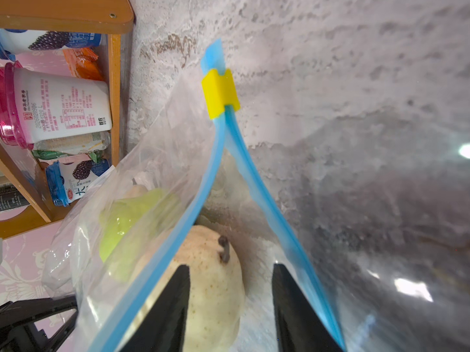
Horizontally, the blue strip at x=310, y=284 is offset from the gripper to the right.
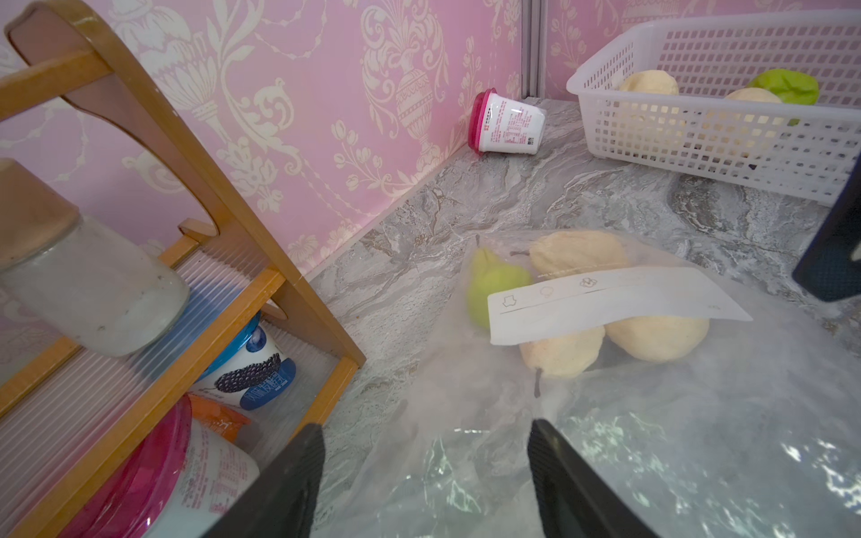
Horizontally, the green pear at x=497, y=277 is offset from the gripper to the right.
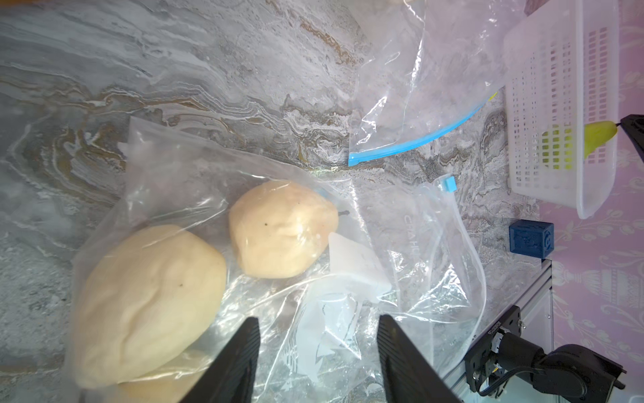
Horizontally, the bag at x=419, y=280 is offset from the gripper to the right.
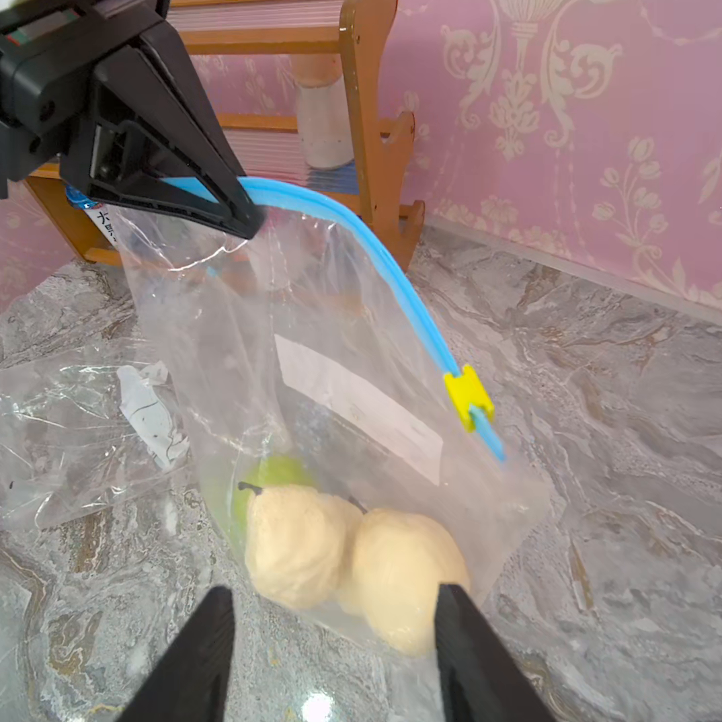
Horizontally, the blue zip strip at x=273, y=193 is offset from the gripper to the left.
